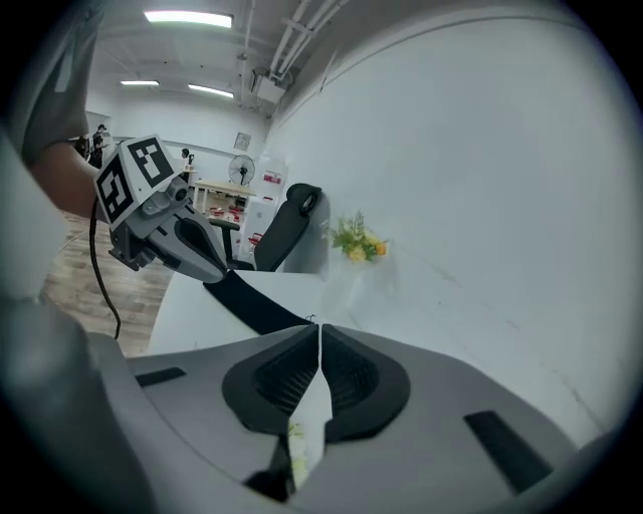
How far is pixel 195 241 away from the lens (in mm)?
179

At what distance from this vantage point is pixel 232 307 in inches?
15.50

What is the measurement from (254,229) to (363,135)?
4.533ft

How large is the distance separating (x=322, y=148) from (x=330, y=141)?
0.297ft

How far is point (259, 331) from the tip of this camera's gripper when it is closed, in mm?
340

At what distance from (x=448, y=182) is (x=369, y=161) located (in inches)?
13.51

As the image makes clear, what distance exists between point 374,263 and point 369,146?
0.501 metres

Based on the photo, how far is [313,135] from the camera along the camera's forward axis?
1.071m

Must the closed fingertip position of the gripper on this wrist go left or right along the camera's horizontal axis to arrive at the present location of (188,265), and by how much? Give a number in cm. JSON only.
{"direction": "left", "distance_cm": 15.4}

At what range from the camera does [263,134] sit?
4203 millimetres

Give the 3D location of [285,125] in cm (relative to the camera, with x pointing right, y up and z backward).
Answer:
(-64.6, 217.9, -213.4)

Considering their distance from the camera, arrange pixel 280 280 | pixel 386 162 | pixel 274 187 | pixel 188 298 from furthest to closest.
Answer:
pixel 274 187 > pixel 280 280 > pixel 386 162 > pixel 188 298

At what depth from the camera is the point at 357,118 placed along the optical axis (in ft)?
2.118

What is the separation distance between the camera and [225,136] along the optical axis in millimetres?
3755

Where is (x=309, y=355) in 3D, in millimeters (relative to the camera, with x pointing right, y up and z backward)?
(-9, -66, -87)

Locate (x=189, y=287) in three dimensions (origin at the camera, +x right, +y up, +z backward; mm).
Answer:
(-421, -109, -383)

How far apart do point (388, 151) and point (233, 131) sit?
230.15 inches

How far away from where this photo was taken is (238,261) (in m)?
1.076

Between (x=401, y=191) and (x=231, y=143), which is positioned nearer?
(x=401, y=191)

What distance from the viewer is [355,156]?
63.5 centimetres

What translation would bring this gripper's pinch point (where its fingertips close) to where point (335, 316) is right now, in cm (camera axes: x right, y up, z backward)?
(4.7, -17.1, -40.5)

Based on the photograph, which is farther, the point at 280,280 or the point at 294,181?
the point at 294,181

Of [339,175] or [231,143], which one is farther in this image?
[231,143]

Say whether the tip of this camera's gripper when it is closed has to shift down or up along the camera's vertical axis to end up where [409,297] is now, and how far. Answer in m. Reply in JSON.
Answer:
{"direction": "down", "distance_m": 0.070}

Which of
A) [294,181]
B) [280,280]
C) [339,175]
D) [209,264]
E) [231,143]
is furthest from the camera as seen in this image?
[231,143]

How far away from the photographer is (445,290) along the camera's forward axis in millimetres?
305

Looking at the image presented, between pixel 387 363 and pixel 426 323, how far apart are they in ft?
1.262
